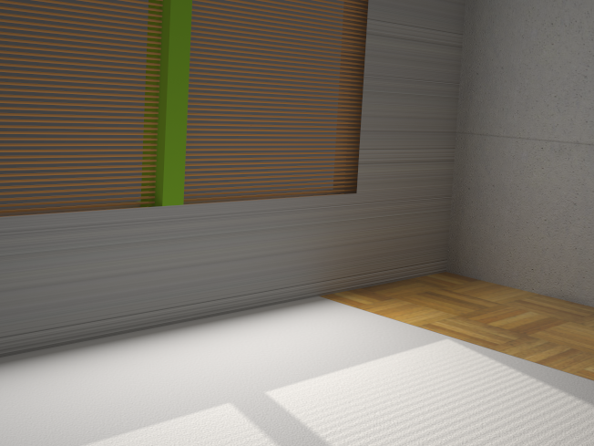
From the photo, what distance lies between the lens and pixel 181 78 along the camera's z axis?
14.3 feet

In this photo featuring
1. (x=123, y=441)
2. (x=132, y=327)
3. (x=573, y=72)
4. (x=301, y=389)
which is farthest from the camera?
(x=573, y=72)

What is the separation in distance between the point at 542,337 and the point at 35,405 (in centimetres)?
276

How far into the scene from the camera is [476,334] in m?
4.63

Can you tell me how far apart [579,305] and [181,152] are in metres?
2.87

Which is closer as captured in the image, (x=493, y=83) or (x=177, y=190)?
(x=177, y=190)

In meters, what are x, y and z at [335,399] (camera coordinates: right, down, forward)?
(0.17, 0.76, 3.57)

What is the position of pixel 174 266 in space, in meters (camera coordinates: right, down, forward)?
(-0.67, 0.24, 4.51)

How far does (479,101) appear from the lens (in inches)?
233

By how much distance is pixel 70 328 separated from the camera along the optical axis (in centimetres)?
415

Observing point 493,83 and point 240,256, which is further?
point 493,83

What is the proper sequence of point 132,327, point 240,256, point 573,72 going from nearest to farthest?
point 132,327 < point 240,256 < point 573,72

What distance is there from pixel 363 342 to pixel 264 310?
783 mm

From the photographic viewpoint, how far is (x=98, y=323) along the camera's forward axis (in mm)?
4250

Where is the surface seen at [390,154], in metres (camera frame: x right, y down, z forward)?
(0.66, -0.48, 5.61)

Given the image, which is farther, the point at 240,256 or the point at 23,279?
the point at 240,256

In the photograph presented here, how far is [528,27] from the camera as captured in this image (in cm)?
555

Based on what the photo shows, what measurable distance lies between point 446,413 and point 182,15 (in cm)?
243

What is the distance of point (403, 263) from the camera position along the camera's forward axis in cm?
588

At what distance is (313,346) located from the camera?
4287 mm

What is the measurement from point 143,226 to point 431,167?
8.06ft

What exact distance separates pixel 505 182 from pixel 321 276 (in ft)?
5.19

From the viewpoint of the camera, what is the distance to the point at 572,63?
5.33 metres
